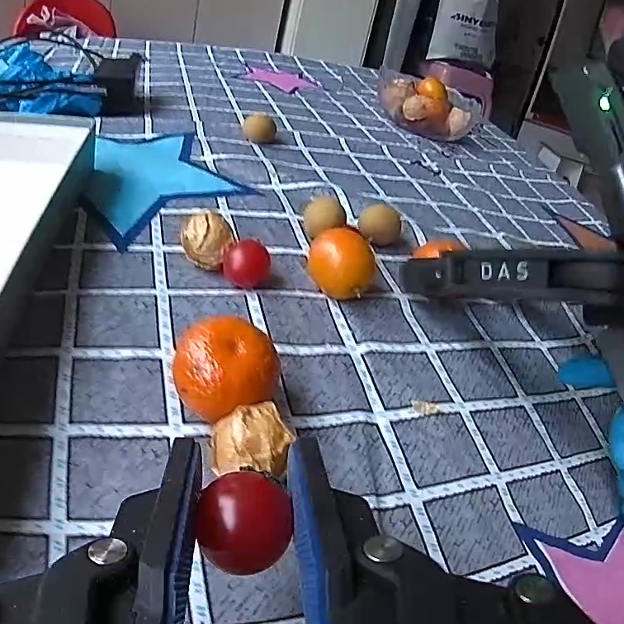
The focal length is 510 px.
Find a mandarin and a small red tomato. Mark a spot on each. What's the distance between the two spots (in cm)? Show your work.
Mandarin: at (224, 364), depth ≈ 17.3 cm
Small red tomato: at (247, 264), depth ≈ 24.1 cm
Gap in the image plane ≈ 4.3 cm
Depth gap = 24.1 − 17.3 = 6.8 cm
Total distance = √(gap in the image plane² + depth gap²) = √(4.3² + 6.8²) = 8.0 cm
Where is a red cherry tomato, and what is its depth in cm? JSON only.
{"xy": [243, 513], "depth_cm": 10.3}
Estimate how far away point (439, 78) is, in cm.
160.6
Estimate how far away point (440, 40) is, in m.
1.541
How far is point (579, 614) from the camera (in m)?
0.056
